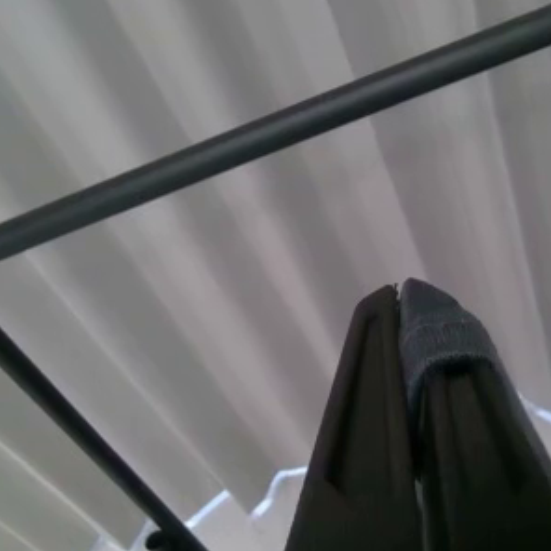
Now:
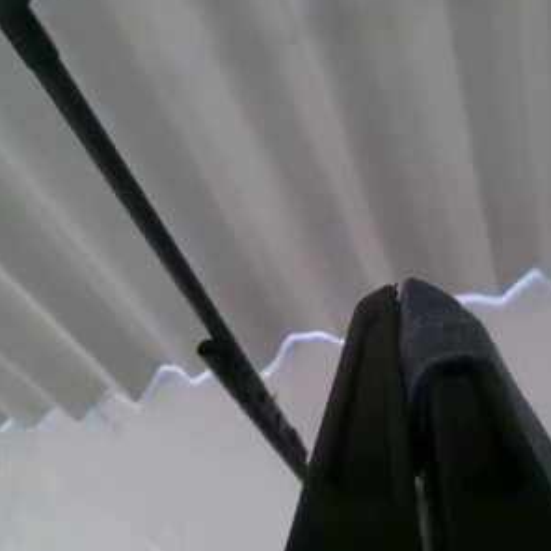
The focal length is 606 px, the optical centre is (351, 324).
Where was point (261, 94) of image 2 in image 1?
[227, 259]
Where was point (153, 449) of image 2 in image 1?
out of view
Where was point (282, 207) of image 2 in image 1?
[257, 356]
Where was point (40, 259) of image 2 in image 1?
[27, 420]
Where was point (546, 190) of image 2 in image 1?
[512, 322]
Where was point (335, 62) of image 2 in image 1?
[294, 227]
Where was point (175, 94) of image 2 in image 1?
[147, 266]
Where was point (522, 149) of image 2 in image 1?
[482, 287]
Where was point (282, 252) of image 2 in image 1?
[261, 396]
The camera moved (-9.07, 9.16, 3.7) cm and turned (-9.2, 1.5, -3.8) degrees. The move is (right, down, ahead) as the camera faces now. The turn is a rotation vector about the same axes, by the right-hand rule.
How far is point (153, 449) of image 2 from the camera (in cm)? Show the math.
Same point in image 1: out of view, so can't triangulate
Estimated depth ≈ 153.7 cm
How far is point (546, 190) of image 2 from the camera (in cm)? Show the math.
Same point in image 1: (512, 322)
Lens distortion: small
Corrected for the turn = (512, 322) rotated by (9.2, -1.5, 3.8) degrees = (500, 235)
Shift in x = 500 - 546 = -46 px
Pixels from centre = 500 - 351 = 149 px
Depth = (focal length × move right - pixels from centre × move ahead) / shift = (606 × (-9.07) - 149 × 3.7) / (-46) = (-5496.42 - 551.3) / (-46) = -6047.72 / (-46) = 131.5 cm
